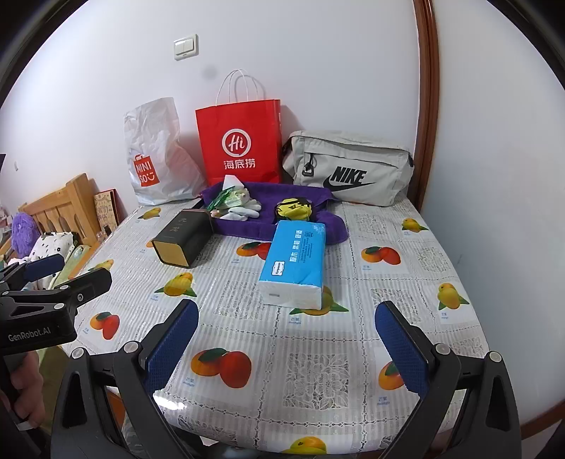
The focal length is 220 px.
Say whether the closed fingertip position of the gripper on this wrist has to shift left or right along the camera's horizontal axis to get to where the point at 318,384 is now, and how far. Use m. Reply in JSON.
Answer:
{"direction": "right", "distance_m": 0.037}

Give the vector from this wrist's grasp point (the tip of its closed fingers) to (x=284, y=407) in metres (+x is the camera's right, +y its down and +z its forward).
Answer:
(-0.004, 0.156, 0.068)

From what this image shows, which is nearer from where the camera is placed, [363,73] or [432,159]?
[363,73]

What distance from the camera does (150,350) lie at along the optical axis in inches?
2.44

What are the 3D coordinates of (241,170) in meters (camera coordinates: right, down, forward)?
(-0.133, -0.208, 0.609)

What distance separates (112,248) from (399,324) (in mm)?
628

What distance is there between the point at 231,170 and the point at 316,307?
1.576 ft

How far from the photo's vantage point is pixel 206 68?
19.94 inches

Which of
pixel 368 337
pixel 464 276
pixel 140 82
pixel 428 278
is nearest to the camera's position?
pixel 368 337

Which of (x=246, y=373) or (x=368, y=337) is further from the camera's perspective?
(x=368, y=337)

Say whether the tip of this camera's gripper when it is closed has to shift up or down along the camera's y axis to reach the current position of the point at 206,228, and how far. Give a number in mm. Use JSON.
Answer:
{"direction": "up", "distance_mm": 63}

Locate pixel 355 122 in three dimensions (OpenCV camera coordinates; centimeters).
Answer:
(22.3, -38.6, 61.4)

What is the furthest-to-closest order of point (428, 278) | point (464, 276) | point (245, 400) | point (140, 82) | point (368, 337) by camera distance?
1. point (140, 82)
2. point (464, 276)
3. point (428, 278)
4. point (368, 337)
5. point (245, 400)

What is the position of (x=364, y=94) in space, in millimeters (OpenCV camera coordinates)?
(251, -469, 552)

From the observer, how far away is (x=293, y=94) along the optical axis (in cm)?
56.9

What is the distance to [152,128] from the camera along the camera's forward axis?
45.5 cm

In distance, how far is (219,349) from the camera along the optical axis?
0.262 metres

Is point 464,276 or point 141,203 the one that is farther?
point 141,203

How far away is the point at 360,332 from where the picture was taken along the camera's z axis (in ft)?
0.905

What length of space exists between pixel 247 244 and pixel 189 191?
313 mm

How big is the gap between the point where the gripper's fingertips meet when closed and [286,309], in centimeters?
19.9

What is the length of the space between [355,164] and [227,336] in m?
0.496

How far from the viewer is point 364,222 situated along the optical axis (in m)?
0.501

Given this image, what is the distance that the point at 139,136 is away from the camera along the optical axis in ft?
1.489

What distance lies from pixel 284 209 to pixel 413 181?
528mm

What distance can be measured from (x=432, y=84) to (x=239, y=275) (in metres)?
0.805

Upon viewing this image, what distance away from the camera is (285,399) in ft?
0.676
